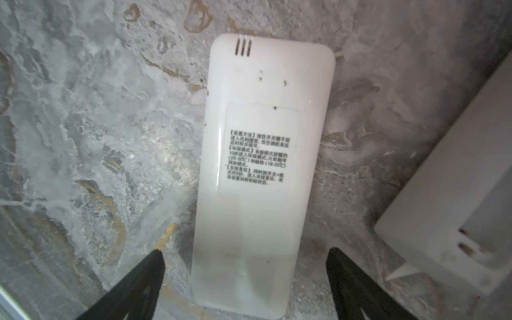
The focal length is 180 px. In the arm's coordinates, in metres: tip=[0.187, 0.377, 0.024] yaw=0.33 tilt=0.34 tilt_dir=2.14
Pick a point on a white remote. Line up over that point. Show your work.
White remote: at (266, 139)
Spot straight below the gripper: (242, 259)
Offset right in the image ≈ 0.011 m
Offset up in the image ≈ 0.060 m
Image right, in the arm's axes = (cos(yaw), sin(yaw)) = (cos(0.33), sin(0.33)) = (0.946, 0.324)
Image up, in the arm's axes = (-sin(yaw), cos(yaw)) = (-0.324, 0.946)
Move = offset right * image right + offset up * image up = 0.011 * (0.946, 0.324) + 0.060 * (-0.324, 0.946) = (-0.009, 0.060) m
Goal = tip + move = (0.187, 0.377) + (-0.009, 0.060) = (0.178, 0.437) m
Length of the move = sqrt((-0.009)^2 + 0.060^2) = 0.061 m
Lined up to begin with (within 0.02 m)? 0.061 >= 0.02, so no
